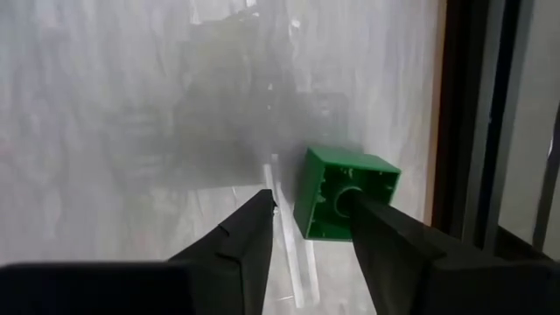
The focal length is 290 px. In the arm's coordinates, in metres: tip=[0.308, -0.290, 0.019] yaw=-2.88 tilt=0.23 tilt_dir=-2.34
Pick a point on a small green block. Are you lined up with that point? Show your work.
Small green block: at (332, 189)
Spot straight below the gripper: (304, 201)
Gap right in the picture ≈ 0.010 m
Gap up in the picture ≈ 0.006 m
Picture right, in the arm's axes = (cos(yaw), sin(yaw)) = (cos(-2.88), sin(-2.88)) = (-0.966, -0.259)
Picture up, in the arm's axes = (-sin(yaw), cos(yaw)) = (0.259, -0.966)
Move = gap right × picture right + gap up × picture up = 0.010 × (-0.966, -0.259) + 0.006 × (0.259, -0.966) = (-0.008, -0.008) m
Goal = tip + move = (0.308, -0.290) + (-0.008, -0.008) = (0.300, -0.298) m
Distance to move = √((-0.008)² + (-0.008)²) = 0.011 m
Lined up (within 0.02 m)? 0.011 < 0.02, so yes
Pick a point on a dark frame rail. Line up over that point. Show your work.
Dark frame rail: at (455, 122)
Spot straight below the gripper: (304, 201)
Gap right in the picture ≈ 0.072 m
Gap up in the picture ≈ 0.030 m
Picture right, in the arm's axes = (cos(yaw), sin(yaw)) = (cos(-2.88), sin(-2.88)) = (-0.966, -0.259)
Picture up, in the arm's axes = (-sin(yaw), cos(yaw)) = (0.259, -0.966)
Move = gap right × picture right + gap up × picture up = 0.072 × (-0.966, -0.259) + 0.030 × (0.259, -0.966) = (-0.062, -0.048) m
Goal = tip + move = (0.308, -0.290) + (-0.062, -0.048) = (0.246, -0.338) m
Distance to move = √((-0.062)² + (-0.048)²) = 0.078 m
Lined up already (within 0.02 m)? 0.078 ≥ 0.02, so no
